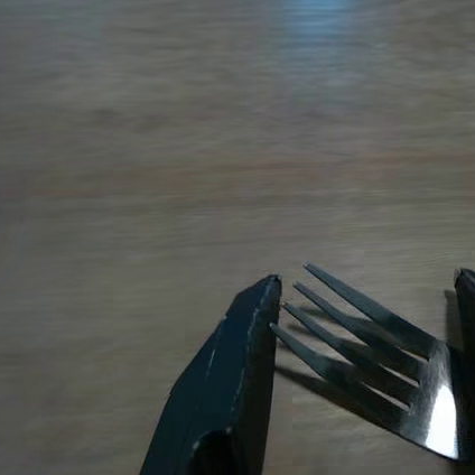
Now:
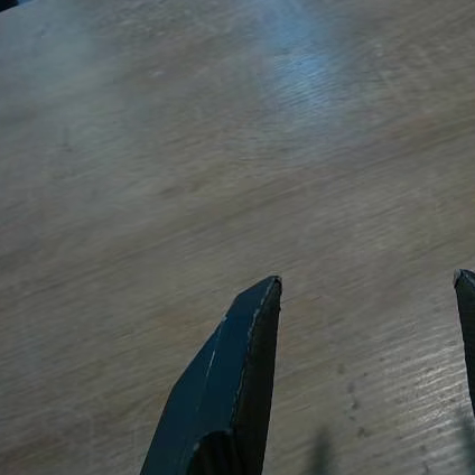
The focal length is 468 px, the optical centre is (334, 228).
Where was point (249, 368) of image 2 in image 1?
on the gripper
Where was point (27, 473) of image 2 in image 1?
out of view
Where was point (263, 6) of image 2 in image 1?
out of view
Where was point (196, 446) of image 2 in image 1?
on the gripper
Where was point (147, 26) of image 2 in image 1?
out of view
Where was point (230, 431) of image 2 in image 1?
on the gripper
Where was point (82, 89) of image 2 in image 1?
out of view
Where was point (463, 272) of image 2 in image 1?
on the gripper
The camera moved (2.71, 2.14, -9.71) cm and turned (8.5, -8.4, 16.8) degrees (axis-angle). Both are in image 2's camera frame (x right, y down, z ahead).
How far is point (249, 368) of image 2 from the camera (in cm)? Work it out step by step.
Match in image 1: it moves with the camera, so can't triangulate
Depth ≈ 7.5 cm
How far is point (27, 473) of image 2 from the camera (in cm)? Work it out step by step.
Match in image 1: out of view, so can't triangulate
Depth ≈ 18.4 cm
